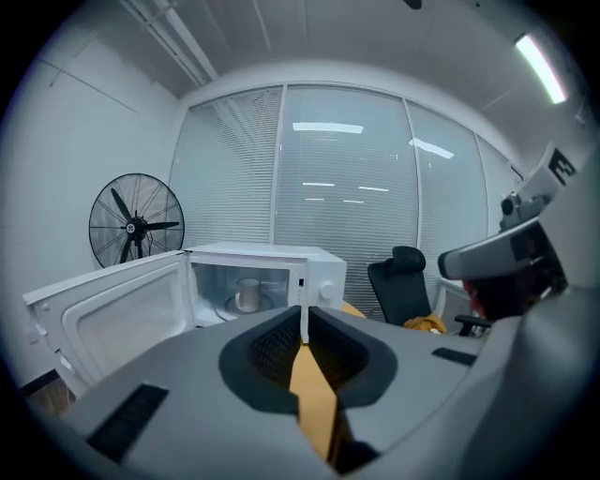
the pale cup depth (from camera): 0.40 m
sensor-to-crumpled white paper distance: crumpled white paper not visible
